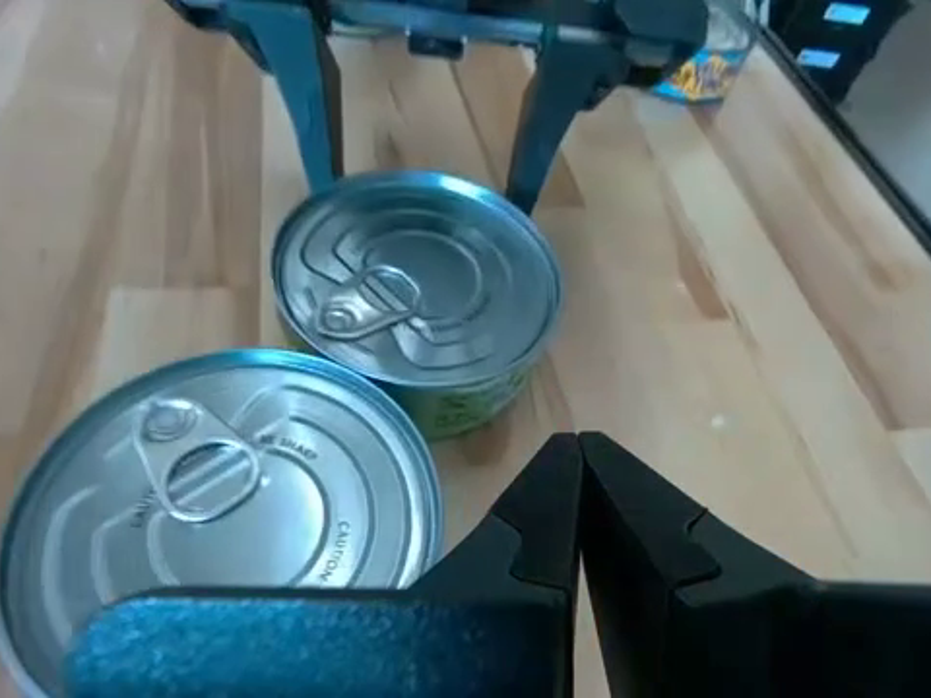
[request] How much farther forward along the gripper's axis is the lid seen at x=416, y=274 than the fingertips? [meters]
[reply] 0.061 meters
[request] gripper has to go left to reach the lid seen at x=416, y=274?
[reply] yes
